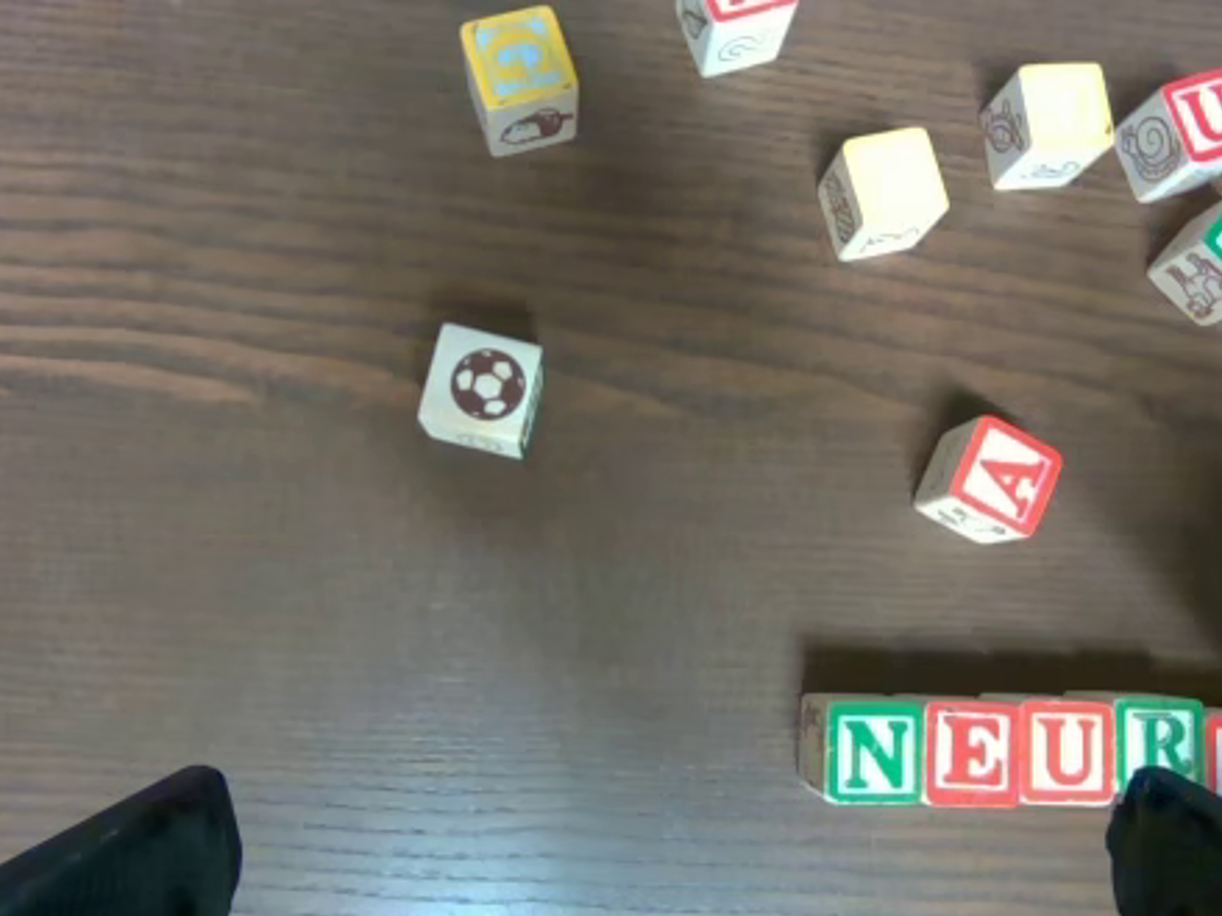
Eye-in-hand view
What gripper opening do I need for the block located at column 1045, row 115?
Approx. 4.1cm

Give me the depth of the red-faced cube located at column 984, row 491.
Approx. 27.7cm

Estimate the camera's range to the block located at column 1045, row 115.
Approx. 29.8cm

